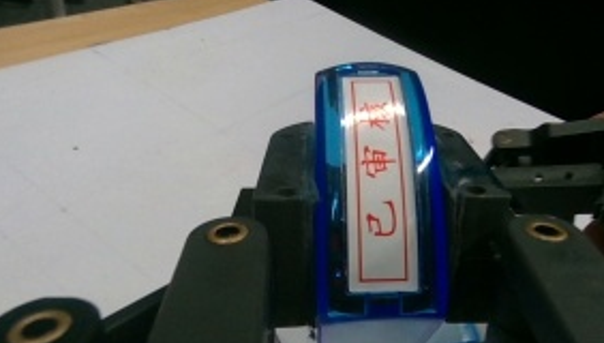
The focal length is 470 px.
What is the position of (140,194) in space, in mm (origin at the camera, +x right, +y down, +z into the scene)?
(-94, 14, 281)

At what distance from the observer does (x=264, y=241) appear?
0.07m

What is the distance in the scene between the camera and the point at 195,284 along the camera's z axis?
0.07 m

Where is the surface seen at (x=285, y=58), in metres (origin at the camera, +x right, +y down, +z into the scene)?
(-0.014, -0.107, 0.453)

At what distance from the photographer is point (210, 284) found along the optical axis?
65 mm

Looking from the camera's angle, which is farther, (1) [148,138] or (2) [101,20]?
(2) [101,20]

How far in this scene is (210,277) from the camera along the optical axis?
2.59 inches

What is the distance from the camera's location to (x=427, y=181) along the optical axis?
8.7 centimetres

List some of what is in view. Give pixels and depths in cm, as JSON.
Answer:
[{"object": "blue stamp", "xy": [378, 202], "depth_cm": 8.5}]

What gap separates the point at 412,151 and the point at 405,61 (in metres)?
0.44

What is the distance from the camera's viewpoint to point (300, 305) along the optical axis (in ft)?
0.28

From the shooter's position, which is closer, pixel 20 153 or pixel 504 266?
pixel 504 266

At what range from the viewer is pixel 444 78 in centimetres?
48.5

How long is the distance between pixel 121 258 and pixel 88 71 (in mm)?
192

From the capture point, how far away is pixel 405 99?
0.310 feet

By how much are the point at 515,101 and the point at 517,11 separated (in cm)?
28.9

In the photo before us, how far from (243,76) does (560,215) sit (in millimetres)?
303

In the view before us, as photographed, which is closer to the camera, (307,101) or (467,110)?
(307,101)
